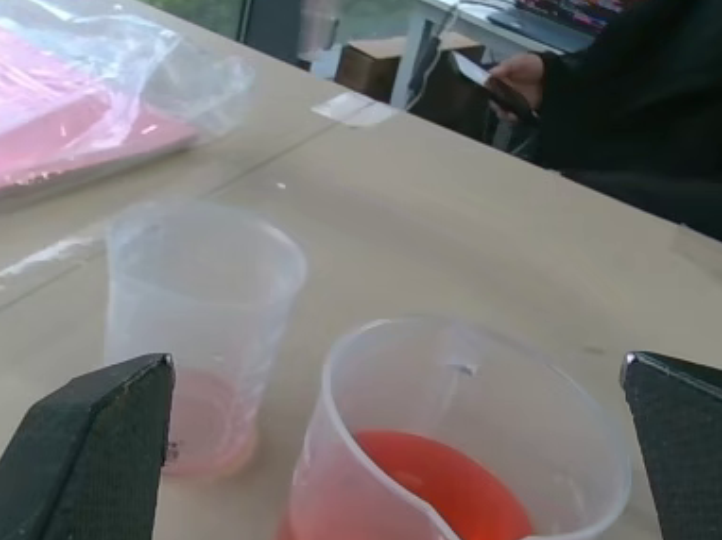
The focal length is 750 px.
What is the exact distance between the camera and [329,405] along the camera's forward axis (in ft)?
0.650

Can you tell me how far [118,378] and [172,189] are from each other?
1.365ft

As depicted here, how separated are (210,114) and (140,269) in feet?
1.006

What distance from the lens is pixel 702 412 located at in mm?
81

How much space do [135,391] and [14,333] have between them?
0.284 m

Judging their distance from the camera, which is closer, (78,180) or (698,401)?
(698,401)

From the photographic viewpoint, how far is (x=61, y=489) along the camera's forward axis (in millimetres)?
63

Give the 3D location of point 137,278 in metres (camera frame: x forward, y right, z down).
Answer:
(0.276, -0.084, 0.003)

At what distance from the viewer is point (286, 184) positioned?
54.0 cm

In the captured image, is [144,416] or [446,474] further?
[446,474]

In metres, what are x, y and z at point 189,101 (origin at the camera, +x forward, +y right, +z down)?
(0.553, -0.126, -0.123)

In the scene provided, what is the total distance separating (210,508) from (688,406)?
22.9cm

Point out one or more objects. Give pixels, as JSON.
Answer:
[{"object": "person", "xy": [671, 51]}]

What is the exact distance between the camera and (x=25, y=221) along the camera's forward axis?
41.2 centimetres

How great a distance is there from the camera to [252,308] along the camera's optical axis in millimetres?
264

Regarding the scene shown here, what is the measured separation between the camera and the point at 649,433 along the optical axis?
0.097 metres

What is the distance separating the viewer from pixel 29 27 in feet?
1.920
